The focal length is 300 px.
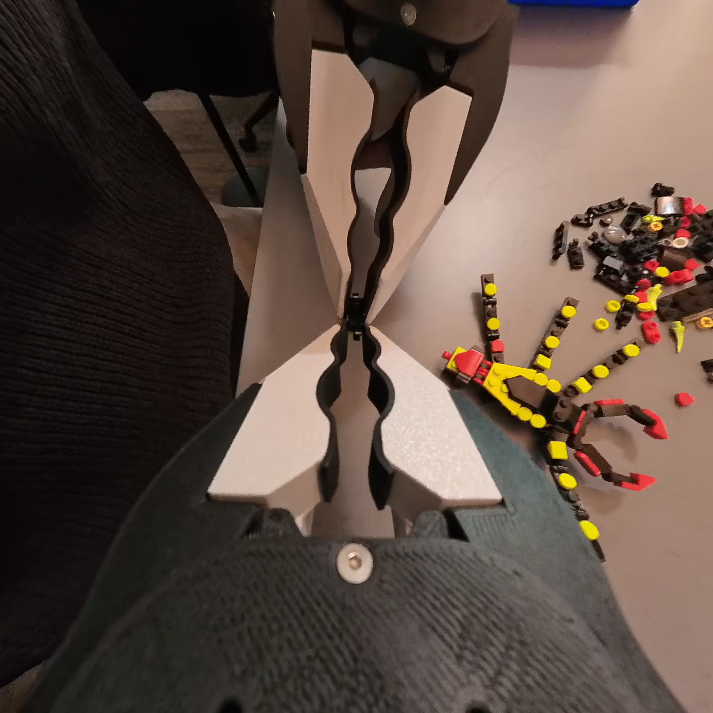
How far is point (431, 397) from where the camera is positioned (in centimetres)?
9.1

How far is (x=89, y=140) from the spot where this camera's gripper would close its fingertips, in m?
0.185

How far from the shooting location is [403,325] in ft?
0.717

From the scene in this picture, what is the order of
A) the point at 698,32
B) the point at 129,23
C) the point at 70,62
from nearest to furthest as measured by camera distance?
the point at 70,62, the point at 129,23, the point at 698,32

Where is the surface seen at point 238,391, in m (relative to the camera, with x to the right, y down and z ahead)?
(-0.084, 0.025, 0.213)

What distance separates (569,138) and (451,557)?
13.48 inches

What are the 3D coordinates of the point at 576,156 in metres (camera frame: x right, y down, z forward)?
(0.183, -0.167, 0.250)

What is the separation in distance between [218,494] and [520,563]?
0.198 ft

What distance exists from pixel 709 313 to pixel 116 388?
0.376 metres

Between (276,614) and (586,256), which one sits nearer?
(276,614)

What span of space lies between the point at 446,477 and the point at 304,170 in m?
0.123

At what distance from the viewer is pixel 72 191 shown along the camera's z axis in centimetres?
15.7

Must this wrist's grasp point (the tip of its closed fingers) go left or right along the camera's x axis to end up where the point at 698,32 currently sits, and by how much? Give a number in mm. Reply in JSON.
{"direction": "right", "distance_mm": 318}

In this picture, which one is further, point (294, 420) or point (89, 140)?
point (89, 140)

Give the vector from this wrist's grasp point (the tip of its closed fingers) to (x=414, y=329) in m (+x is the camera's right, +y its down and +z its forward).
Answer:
(0.042, -0.005, 0.064)

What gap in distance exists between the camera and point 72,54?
6.53 inches

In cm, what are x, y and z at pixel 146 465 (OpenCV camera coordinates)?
(-12.1, 6.2, 17.2)

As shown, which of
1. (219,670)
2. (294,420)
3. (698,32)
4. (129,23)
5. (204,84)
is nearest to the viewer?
(219,670)

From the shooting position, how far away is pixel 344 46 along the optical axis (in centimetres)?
11.0

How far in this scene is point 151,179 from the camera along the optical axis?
20.9 cm

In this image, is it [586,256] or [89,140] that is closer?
[89,140]

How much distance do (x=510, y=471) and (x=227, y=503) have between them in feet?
0.208

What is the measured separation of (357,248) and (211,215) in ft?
0.402

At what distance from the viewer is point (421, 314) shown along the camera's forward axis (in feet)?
0.721

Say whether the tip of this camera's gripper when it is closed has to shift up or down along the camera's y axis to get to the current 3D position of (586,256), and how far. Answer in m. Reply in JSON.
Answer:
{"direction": "up", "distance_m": 0.061}

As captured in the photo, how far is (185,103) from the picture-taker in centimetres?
127.8

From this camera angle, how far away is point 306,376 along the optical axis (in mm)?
99
